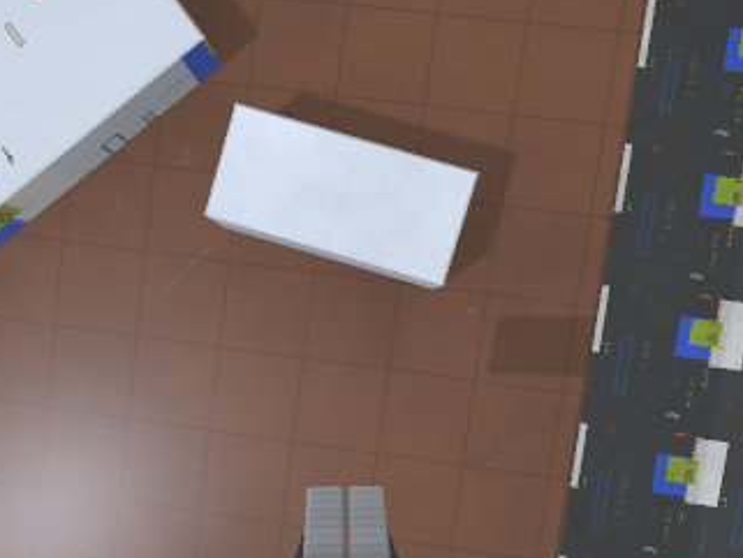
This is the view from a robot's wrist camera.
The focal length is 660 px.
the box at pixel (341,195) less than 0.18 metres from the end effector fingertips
yes
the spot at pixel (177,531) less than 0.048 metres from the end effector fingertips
no
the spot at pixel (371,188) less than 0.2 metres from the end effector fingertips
yes
